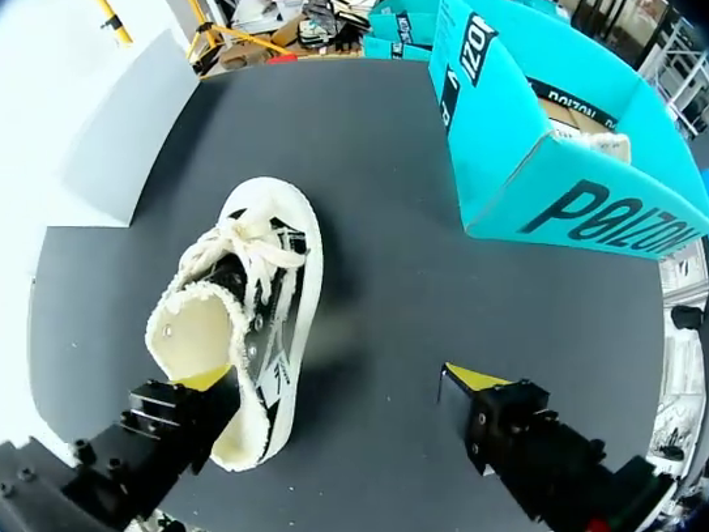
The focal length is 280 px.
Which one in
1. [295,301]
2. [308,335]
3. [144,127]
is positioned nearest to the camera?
[295,301]

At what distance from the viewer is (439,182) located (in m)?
0.274

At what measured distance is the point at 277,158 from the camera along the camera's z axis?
29.0 cm

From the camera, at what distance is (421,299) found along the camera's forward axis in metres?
0.243

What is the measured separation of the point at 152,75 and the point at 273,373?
0.421m

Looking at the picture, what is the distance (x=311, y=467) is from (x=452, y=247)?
25.0 centimetres

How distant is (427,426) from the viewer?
21.2cm

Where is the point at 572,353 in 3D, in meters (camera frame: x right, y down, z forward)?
(0.241, 0.093, 0.219)

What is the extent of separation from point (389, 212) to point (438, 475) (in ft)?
0.866

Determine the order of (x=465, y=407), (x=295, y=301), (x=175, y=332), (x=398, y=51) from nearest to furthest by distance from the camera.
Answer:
(x=465, y=407)
(x=175, y=332)
(x=295, y=301)
(x=398, y=51)

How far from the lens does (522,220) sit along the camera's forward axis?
0.208 meters

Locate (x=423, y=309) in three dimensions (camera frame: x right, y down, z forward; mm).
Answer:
(62, 38, 241)

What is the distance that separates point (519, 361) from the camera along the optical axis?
8.77 inches

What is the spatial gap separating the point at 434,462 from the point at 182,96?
596 mm

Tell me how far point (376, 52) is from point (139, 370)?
1414 mm

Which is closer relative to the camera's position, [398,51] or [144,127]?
[144,127]

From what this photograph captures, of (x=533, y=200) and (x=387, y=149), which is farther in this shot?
(x=387, y=149)

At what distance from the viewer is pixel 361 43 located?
1.220m

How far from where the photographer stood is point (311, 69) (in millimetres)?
336

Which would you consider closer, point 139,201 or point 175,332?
point 175,332

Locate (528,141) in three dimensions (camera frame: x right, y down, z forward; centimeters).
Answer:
(10.3, -7.4, 12.7)

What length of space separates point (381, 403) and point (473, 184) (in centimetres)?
21.0

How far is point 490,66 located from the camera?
148 mm
